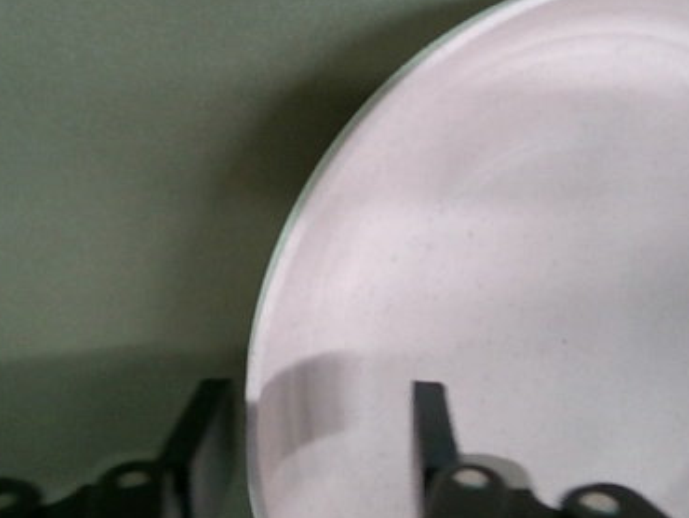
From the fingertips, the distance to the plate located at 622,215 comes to 98 millimeters.
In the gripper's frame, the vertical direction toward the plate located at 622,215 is up.
